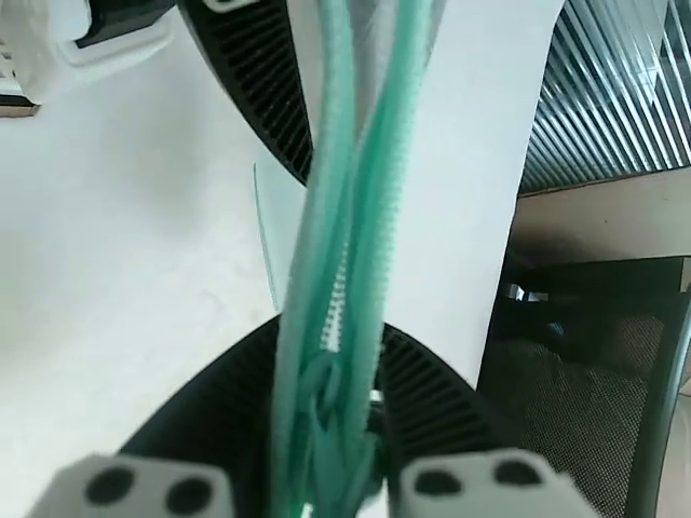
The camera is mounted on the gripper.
[request] Kindly provide the distance between the spot at [472, 246] and the spot at [391, 363]. [centimeters] Tell me briefly.
[reply] roughly 44.9 cm
[request] Tell me how far into the scene the spot at [103, 387] sits, measured from the camera. [centimeters] Tell me briefly.
[reply] Roughly 28.1 cm from the viewpoint.
[request] whats closer to the camera the spot at [407, 300] or the spot at [263, 309]
Tell me briefly.
[reply] The spot at [263, 309], I think.
[request] Depth of the spot at [634, 243] minus depth of the spot at [472, 246]? [centimeters] Answer in a sentence.
[reply] Depth difference is 62.4 cm.
[request] How far apart are the spot at [407, 300] and the spot at [583, 168] in real space, point to point? [centimeters] Tell me briefly.
[reply] approx 84.5 cm
[request] closest to cam between the spot at [391, 363] and the spot at [583, 168]? Answer in a sentence.
[reply] The spot at [391, 363] is nearer.
[request] How far is the spot at [103, 387] away from the spot at [634, 243]? [centimeters] Tell me briefly.
[reply] Just about 120.5 cm.
